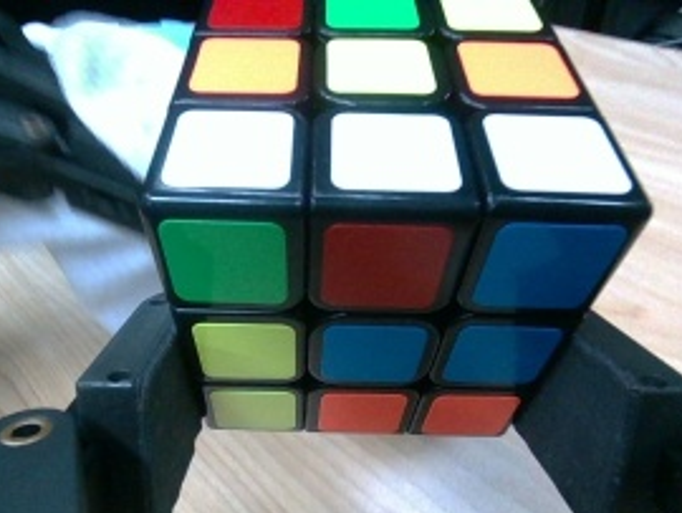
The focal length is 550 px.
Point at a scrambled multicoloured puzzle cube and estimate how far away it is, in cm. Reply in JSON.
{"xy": [397, 208], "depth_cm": 5.4}
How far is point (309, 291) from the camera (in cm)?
6.3
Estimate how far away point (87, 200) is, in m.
0.132
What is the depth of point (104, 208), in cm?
13.3
